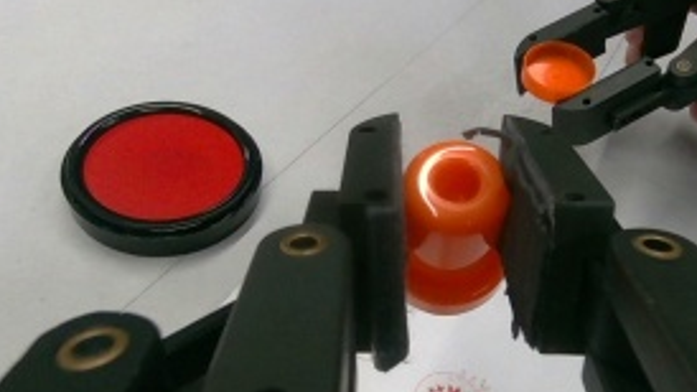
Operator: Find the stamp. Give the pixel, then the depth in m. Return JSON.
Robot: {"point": [454, 222], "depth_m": 0.10}
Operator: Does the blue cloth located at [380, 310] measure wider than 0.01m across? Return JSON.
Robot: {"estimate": null}
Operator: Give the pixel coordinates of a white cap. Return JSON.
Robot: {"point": null}
